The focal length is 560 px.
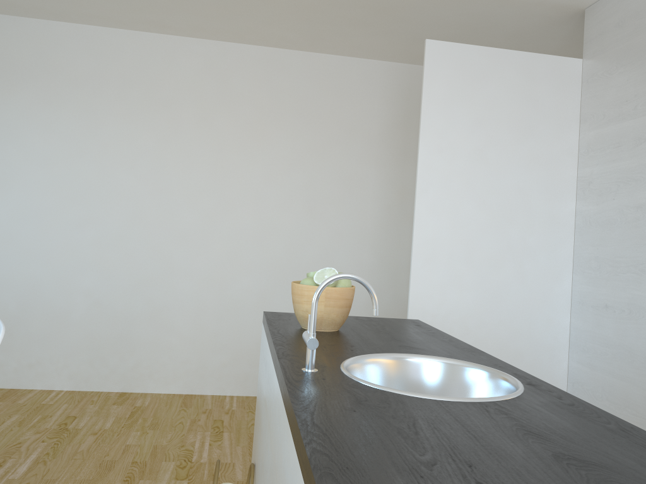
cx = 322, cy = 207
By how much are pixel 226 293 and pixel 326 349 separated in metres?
2.91

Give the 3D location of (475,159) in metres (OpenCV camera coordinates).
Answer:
(0.87, -0.27, 3.16)

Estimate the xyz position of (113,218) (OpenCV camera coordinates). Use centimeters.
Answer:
(-156, 9, 416)

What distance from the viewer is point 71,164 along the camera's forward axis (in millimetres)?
4125

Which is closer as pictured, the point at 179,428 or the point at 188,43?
the point at 179,428

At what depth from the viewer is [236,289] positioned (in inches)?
168

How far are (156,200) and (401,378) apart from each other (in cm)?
318

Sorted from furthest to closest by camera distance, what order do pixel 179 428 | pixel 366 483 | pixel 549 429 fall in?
pixel 179 428
pixel 549 429
pixel 366 483

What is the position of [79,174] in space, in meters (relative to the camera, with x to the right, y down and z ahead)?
(-1.80, -0.24, 4.13)

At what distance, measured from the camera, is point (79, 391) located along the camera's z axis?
4.06 m

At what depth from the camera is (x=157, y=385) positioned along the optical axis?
4145 mm

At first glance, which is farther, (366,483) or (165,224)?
(165,224)

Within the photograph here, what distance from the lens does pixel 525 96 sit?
3.22m

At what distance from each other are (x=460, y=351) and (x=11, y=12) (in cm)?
405

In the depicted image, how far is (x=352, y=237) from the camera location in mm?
4413

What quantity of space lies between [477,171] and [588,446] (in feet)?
7.93

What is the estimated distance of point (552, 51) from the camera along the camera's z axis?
4027 millimetres

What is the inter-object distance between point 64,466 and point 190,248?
1.76m

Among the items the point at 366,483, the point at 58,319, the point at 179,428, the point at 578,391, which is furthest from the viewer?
the point at 58,319

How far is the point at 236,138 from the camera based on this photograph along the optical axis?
431cm

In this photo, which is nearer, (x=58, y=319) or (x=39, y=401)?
(x=39, y=401)

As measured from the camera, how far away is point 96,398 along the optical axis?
12.8 feet

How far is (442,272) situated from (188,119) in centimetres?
230
